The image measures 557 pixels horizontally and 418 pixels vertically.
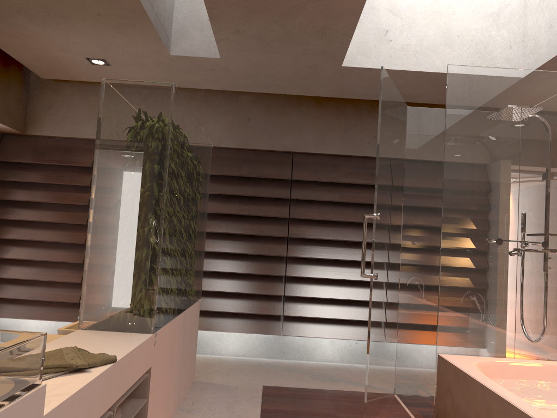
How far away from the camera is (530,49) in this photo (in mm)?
3734

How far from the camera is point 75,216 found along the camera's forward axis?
4.73 m

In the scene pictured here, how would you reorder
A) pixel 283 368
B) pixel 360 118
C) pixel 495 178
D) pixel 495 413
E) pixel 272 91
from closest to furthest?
pixel 495 413 < pixel 495 178 < pixel 283 368 < pixel 272 91 < pixel 360 118

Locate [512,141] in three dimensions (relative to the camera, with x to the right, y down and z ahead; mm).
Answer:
(1386, -398, 2856)

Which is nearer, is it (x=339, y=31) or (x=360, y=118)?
(x=339, y=31)

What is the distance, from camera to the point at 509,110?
2.87 m

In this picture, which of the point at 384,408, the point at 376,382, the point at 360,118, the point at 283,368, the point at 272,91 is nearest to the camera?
the point at 376,382

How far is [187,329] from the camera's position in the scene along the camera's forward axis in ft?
10.4

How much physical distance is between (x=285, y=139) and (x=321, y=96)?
0.56 m

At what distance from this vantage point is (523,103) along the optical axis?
2874mm

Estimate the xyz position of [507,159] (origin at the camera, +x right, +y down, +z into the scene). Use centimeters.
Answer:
(135, -29, 285)

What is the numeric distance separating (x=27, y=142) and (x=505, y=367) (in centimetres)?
464

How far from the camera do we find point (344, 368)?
4.31 m

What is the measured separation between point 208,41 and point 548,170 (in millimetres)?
2603

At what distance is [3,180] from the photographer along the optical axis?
482cm

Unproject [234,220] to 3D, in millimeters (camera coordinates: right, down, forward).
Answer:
(-439, 116, 4771)

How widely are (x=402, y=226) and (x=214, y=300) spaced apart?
2.01 meters

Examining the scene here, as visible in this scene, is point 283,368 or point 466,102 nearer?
point 466,102

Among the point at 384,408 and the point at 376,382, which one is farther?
the point at 384,408

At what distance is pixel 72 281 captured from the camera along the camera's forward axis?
4.65m

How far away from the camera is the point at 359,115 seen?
4870 millimetres

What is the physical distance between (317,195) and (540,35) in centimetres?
227

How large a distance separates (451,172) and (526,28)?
5.96 feet
